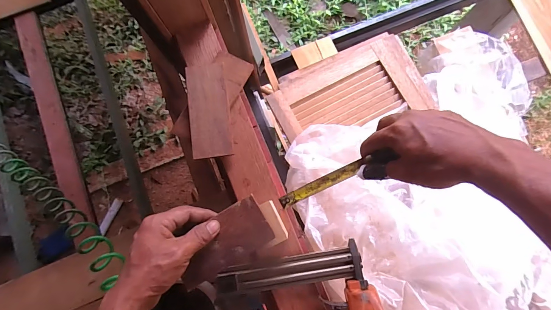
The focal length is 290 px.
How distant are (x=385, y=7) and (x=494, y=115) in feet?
4.05

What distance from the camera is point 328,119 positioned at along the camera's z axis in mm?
1074

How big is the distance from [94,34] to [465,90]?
1.58 m

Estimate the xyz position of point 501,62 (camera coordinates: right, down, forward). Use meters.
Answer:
(0.951, -0.389, 1.233)

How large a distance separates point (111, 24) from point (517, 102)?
2645 mm

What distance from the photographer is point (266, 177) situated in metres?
0.48

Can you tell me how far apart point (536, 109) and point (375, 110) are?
173.5 cm

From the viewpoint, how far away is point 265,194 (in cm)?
47.3

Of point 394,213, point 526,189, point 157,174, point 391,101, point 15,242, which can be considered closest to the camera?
point 526,189

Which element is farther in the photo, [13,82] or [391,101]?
[13,82]

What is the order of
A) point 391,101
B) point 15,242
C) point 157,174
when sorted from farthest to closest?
point 157,174 > point 15,242 > point 391,101

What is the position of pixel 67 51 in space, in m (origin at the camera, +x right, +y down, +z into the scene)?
(-1.591, -0.793, 2.242)

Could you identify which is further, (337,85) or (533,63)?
(533,63)

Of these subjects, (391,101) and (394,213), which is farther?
(391,101)

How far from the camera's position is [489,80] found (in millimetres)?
1269

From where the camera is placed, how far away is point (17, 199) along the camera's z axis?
1255 mm

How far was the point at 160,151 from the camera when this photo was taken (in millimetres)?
2177

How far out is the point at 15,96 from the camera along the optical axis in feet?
7.24

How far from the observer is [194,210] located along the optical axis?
0.39 m

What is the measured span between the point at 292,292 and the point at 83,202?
42.97 inches

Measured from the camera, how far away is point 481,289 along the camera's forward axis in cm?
71.9

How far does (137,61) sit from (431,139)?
2470mm

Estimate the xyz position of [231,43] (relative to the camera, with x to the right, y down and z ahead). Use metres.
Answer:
(-0.131, -0.332, 0.874)
